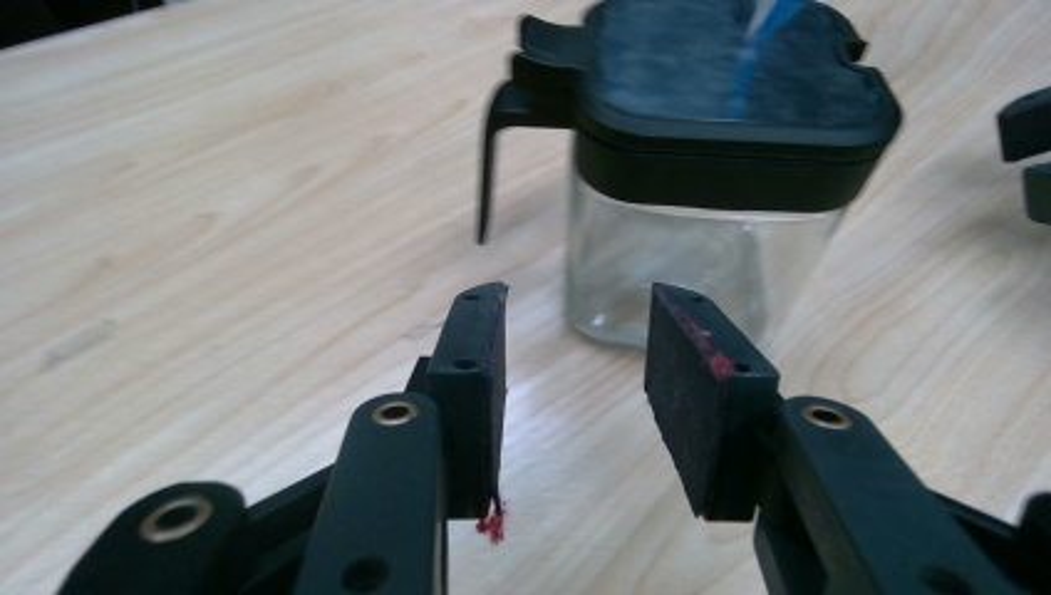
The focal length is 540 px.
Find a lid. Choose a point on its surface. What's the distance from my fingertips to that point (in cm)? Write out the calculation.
Where the fingertips would meet: pixel (571, 333), depth: about 11.4 cm
Lid: pixel (717, 97), depth: about 12.8 cm
Ahead = object depth - fingertip depth = 12.8 - 11.4 = 1.4 cm
Right of the fingertips: about 3.6 cm
Down from the fingertips: about -5.5 cm
Total distance = sqrt(ahead^2 + right^2 + down^2) = sqrt(1.4^2 + 3.6^2 + (-5.5)^2) = 6.7 cm
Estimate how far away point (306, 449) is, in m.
0.165
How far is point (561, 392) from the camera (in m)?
0.174
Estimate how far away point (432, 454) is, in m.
0.063
